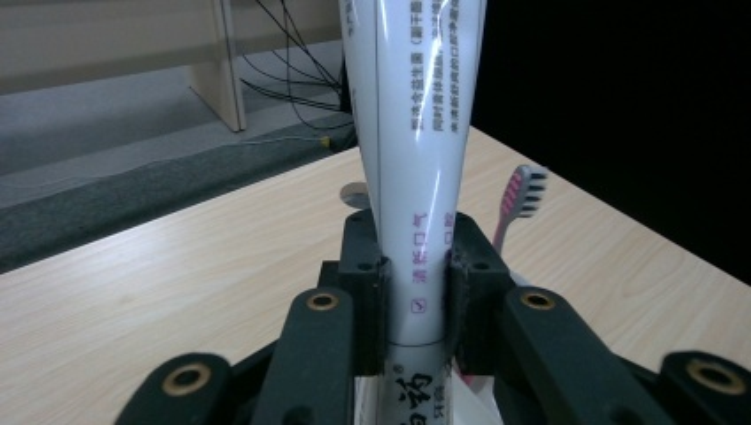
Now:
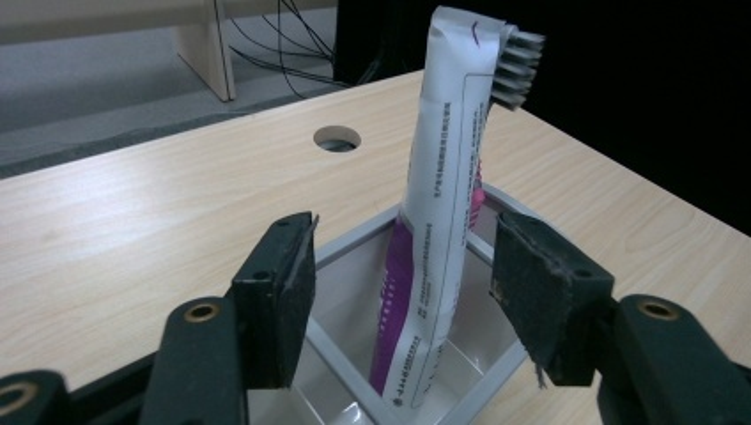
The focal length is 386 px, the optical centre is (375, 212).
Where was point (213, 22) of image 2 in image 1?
[225, 59]
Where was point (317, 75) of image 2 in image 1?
[324, 103]
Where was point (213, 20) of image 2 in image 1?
[225, 57]
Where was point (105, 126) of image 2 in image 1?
[123, 160]
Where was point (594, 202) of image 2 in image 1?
[593, 249]
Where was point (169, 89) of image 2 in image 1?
[182, 121]
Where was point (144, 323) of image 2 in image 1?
hidden
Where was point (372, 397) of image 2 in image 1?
out of view
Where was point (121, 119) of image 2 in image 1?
[138, 152]
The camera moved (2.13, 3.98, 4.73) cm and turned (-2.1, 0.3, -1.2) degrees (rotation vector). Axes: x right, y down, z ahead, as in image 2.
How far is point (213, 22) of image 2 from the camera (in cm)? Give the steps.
In image 1: (225, 59)
Lens distortion: small
With the camera's turn undone = (225, 59) rotated by (2.1, -0.3, 1.2) degrees = (224, 39)
Parallax in y = 39 - 22 = 17 px
Pixels from centre = 39 - 212 = -173 px
Depth = (focal length * move down - pixels from centre * move ahead) / parallax = (386 * 3.98 - (-173) * 4.73) / 17 = (1536.28 - (-818.29)) / 17 = 2354.57 / 17 = 138.5 cm
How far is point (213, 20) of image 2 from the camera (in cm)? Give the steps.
In image 1: (225, 57)
Lens distortion: small
With the camera's turn undone = (225, 57) rotated by (2.1, -0.3, 1.2) degrees = (224, 37)
Parallax in y = 37 - 20 = 17 px
Pixels from centre = 37 - 212 = -175 px
Depth = (focal length * move down - pixels from centre * move ahead) / parallax = (386 * 3.98 - (-175) * 4.73) / 17 = (1536.28 - (-827.75)) / 17 = 2364.03 / 17 = 139.1 cm
